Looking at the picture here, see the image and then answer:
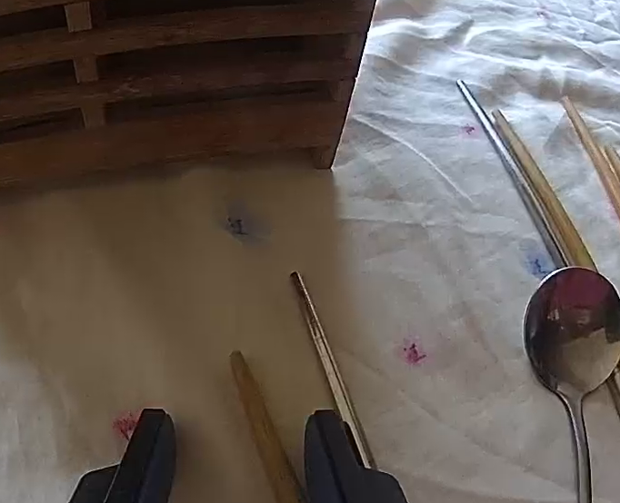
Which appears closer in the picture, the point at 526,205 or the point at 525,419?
the point at 525,419

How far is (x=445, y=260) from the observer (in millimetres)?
165

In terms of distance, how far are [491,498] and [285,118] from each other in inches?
4.63

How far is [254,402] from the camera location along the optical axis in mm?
129

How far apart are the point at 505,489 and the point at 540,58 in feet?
0.677

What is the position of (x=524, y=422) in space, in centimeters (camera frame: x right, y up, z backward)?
(5.9, -4.5, -13.8)

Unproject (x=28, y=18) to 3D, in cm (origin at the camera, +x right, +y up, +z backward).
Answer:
(-6.3, 5.5, -11.0)

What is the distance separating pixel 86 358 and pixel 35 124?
6.4cm

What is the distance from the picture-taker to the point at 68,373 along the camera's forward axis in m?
0.125

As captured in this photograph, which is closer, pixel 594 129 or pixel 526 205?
pixel 526 205

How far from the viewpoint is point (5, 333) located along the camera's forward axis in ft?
0.419

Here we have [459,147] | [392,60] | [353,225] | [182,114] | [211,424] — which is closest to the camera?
[211,424]

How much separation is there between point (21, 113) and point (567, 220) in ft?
0.571

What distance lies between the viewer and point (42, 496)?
107mm

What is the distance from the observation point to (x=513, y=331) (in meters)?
0.155

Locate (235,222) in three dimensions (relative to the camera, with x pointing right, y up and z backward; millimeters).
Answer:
(-21, 8, -160)

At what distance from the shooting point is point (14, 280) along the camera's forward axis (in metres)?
0.137

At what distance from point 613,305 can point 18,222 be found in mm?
172

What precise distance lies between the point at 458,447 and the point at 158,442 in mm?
74

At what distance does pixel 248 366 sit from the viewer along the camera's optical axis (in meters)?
0.135

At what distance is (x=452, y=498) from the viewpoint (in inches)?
4.87

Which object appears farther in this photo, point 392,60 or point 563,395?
point 392,60

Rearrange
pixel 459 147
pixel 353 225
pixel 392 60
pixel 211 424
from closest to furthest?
pixel 211 424 → pixel 353 225 → pixel 459 147 → pixel 392 60
